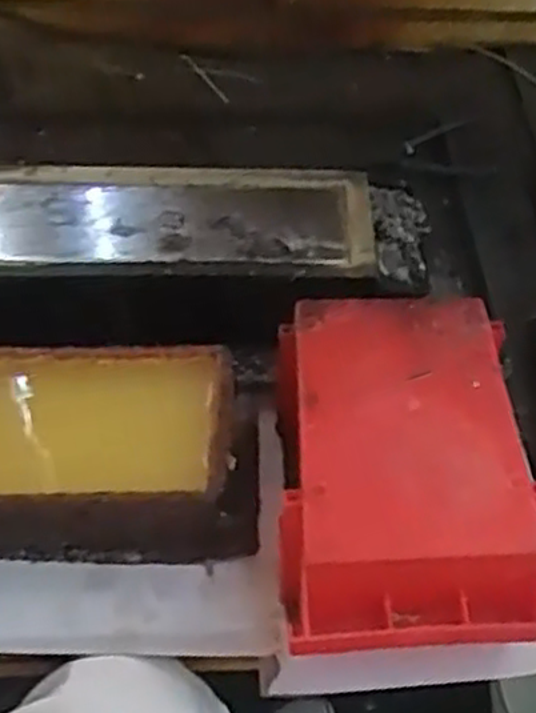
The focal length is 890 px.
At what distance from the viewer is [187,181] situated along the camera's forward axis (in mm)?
794

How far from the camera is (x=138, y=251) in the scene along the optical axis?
73.2cm

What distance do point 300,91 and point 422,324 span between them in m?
0.530

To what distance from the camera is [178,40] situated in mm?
1201

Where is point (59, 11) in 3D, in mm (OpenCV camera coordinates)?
(-263, -441, 1164)

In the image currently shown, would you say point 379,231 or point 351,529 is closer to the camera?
point 351,529

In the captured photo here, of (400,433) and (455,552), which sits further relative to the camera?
(400,433)

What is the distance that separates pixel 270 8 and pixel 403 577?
2.972ft

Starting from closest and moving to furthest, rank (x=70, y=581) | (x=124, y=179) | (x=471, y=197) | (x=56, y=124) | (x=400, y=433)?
(x=400, y=433), (x=70, y=581), (x=124, y=179), (x=471, y=197), (x=56, y=124)

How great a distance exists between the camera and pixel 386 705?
1.340 metres

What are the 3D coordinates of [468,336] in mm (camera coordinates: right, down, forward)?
(138, -14, 602)

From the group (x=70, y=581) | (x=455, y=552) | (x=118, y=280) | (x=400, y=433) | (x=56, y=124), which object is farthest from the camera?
(x=56, y=124)

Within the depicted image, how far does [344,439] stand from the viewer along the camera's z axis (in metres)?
0.543

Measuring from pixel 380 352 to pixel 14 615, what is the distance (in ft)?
0.944

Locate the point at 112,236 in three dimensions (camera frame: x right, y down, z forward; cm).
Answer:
(-12.4, -9.8, 74.3)

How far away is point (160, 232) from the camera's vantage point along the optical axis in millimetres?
743

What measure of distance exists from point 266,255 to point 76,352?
16.6cm

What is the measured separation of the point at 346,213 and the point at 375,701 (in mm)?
876

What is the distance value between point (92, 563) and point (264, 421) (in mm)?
161

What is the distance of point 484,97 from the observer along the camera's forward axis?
1.041 m

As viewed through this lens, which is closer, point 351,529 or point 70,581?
point 351,529

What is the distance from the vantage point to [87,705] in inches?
20.00

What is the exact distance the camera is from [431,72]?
109.8cm
